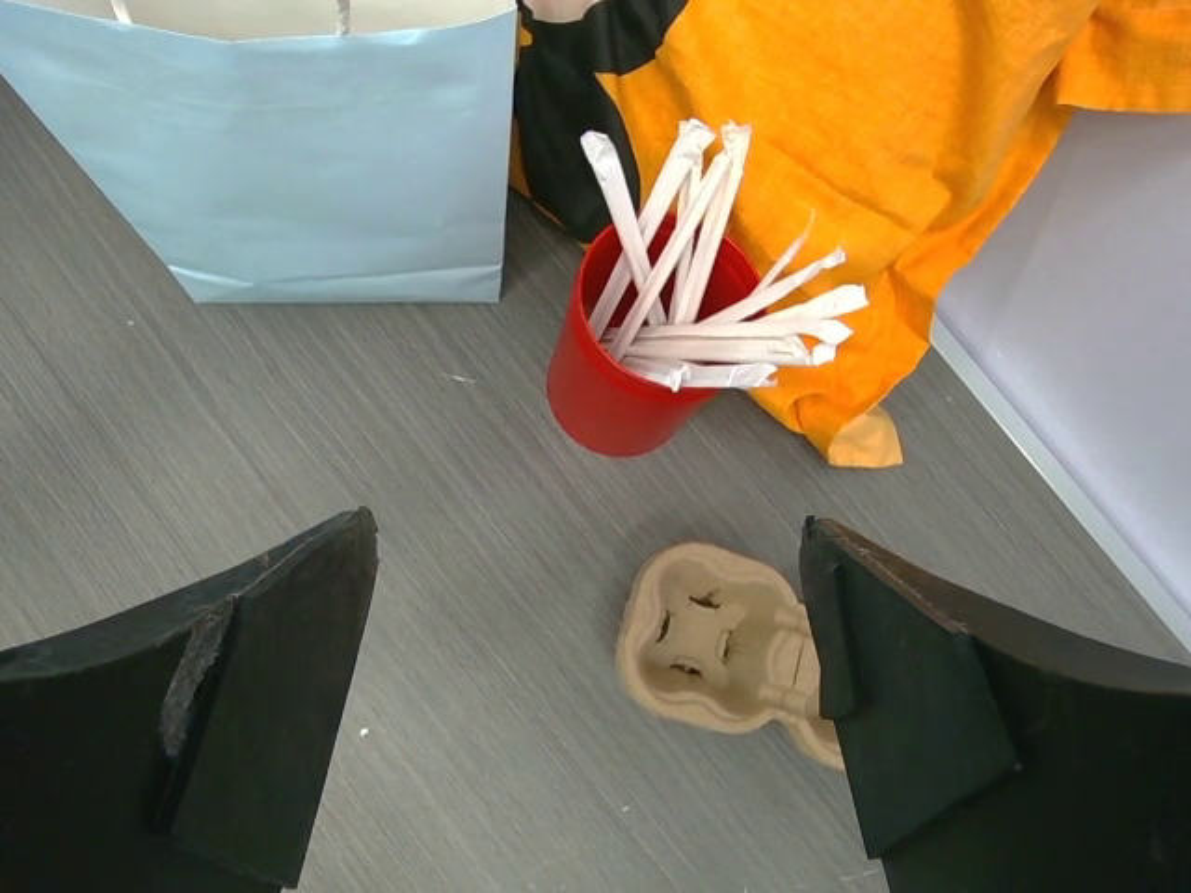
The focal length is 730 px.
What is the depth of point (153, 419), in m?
0.477
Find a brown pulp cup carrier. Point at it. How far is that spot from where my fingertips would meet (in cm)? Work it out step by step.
Where the fingertips would meet: at (584, 533), depth ≈ 14.9 cm
Brown pulp cup carrier: at (717, 655), depth ≈ 47.6 cm
Forward = object depth - fingertip depth = 47.6 - 14.9 = 32.7 cm
Right of the fingertips ≈ 8.1 cm
Down from the fingertips ≈ 11.9 cm
Distance = √(forward² + right² + down²) = √(32.7² + 8.1² + 11.9²) = 35.7 cm
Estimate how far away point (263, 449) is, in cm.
48.4
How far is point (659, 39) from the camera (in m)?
0.395
